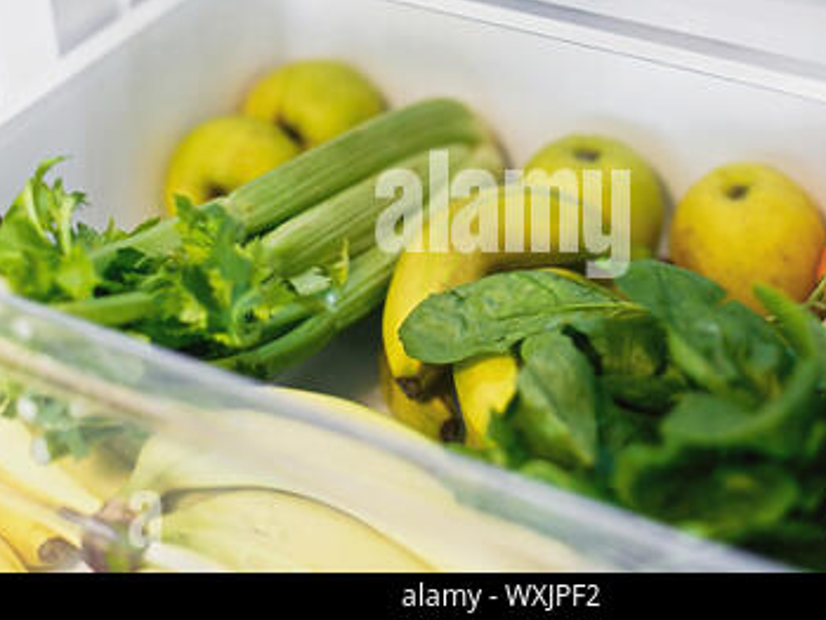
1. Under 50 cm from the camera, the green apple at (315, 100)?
no
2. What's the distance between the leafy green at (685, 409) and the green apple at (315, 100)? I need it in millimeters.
About 394 mm apart.
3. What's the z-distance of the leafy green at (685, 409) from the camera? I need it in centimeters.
Maybe 63.2 cm.
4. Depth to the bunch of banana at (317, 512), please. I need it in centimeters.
Roughly 68.5 cm from the viewpoint.
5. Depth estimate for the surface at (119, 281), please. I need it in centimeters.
74.8 cm.
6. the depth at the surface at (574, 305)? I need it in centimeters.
74.5 cm.
